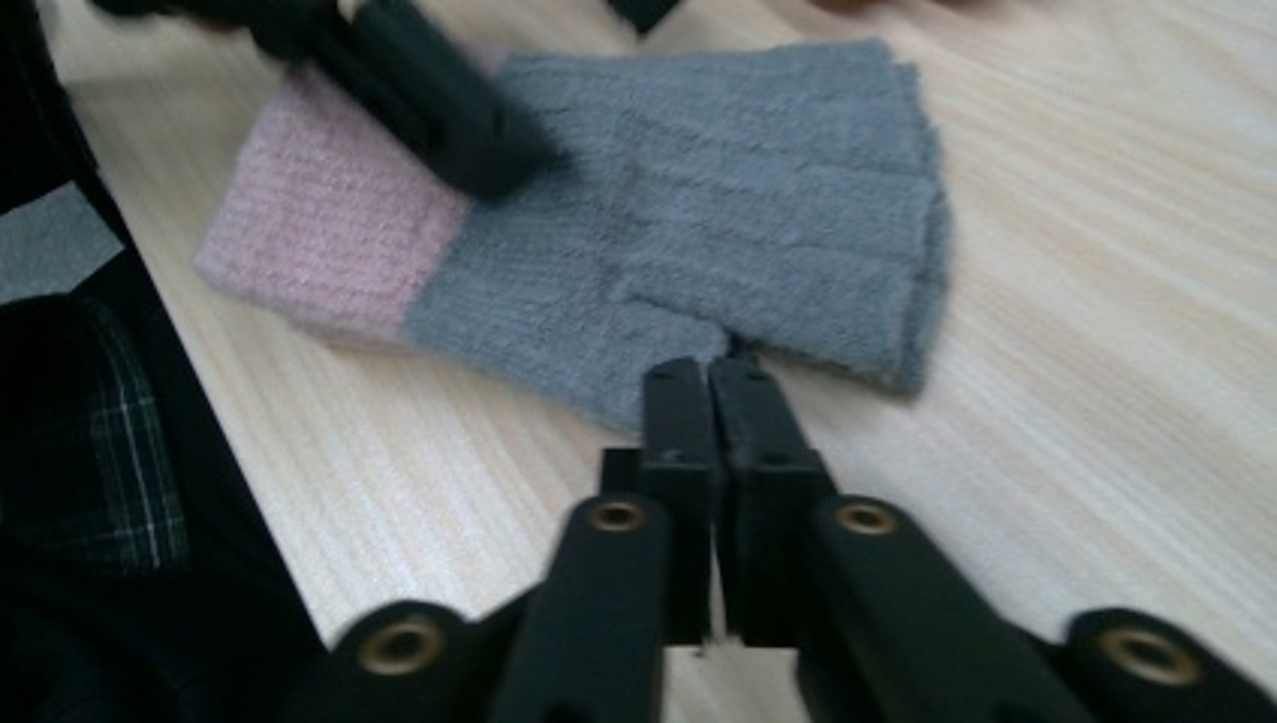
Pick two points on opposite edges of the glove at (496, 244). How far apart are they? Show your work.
Real size: about 17.0 cm
Opposite edges: (199, 255), (949, 229)
Size in pixels = sqrt((949 - 199)^2 + (255 - 229)^2) = 750 px
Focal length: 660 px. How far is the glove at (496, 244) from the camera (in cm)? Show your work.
Depth = focal length * real size / size in pixels = 660 * 17.0 / 750 = 15.0 cm
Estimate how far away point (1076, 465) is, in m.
0.128
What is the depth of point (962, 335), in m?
0.143
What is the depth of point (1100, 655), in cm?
5.4
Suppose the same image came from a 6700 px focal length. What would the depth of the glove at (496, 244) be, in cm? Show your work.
Depth = focal length * real size / size in pixels = 6700 * 17.0 / 750 = 151.9 cm
